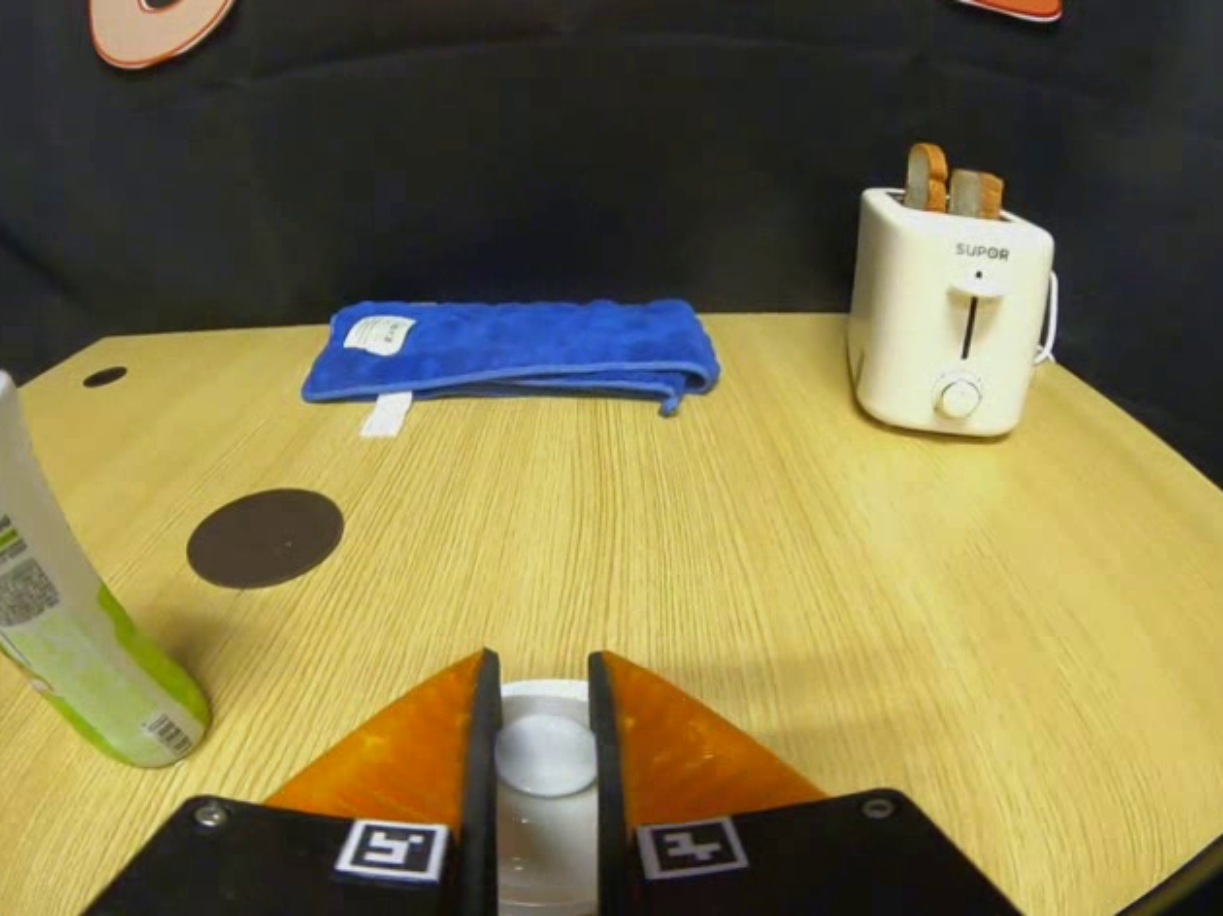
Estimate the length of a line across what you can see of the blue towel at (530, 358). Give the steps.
Physical span ≈ 35.9 cm
Opposite edges: (317, 358), (715, 358)
Span in pixels = 715 − 317 = 398 px
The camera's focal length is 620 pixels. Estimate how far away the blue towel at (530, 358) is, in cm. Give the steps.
Depth = focal length × physical span ÷ span in pixels = 620 × 35.9 ÷ 398 = 55.9 cm
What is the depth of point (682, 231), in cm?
58.8
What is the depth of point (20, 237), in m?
0.634
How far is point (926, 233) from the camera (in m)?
0.329
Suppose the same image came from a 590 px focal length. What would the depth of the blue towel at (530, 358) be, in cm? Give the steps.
Depth = focal length × physical span ÷ span in pixels = 590 × 35.9 ÷ 398 = 53.2 cm
